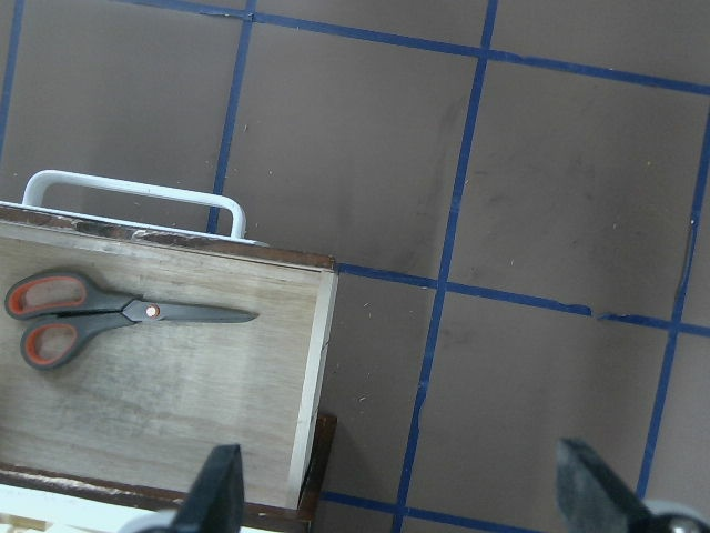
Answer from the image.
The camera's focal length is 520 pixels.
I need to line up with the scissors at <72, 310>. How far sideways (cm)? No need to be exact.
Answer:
Left by 24 centimeters
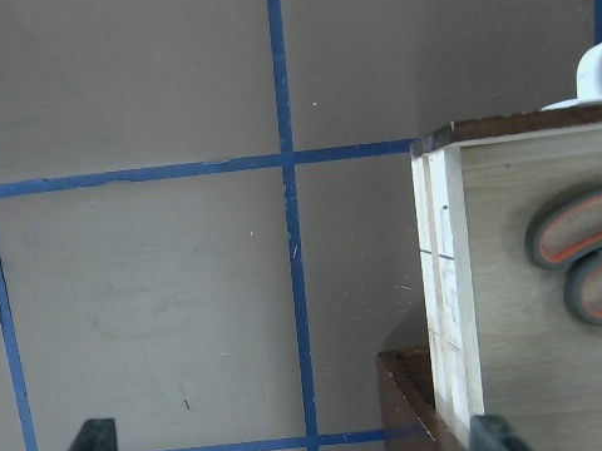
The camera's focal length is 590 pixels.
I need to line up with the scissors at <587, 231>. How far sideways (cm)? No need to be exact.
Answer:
Right by 18 centimeters
